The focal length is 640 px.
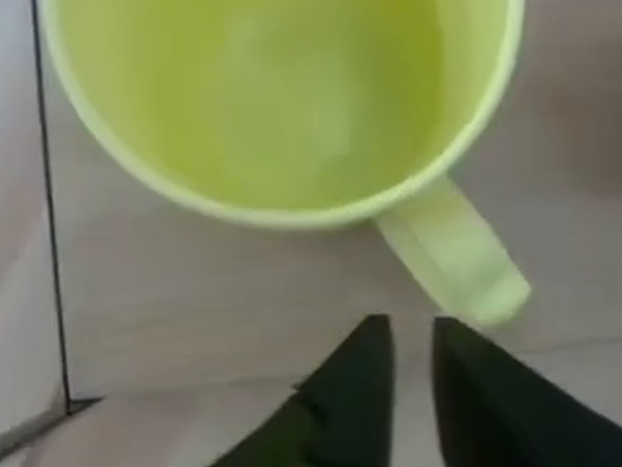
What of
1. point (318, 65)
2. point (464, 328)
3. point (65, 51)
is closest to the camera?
point (464, 328)

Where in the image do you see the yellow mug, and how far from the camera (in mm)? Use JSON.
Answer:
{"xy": [283, 50], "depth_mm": 203}

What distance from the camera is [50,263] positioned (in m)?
0.255

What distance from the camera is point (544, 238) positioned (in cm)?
20.9

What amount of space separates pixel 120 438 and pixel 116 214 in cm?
9.7

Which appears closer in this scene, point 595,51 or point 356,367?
point 356,367

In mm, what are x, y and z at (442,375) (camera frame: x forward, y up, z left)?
(91, -21, -19)

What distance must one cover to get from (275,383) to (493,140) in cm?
12.4

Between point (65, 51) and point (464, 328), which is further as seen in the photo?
point (65, 51)

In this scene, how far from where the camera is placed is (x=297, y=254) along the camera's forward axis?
21.0 cm

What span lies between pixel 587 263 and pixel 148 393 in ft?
0.561

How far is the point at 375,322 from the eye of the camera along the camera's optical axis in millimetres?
100

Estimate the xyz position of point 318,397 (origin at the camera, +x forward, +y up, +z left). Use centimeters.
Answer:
(7.4, -1.9, -0.1)

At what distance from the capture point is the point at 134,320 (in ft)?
0.686

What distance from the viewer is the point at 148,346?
0.209 meters

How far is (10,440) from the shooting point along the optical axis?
25.4 centimetres

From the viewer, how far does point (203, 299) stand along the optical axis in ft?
0.686

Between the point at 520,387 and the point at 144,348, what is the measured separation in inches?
6.16
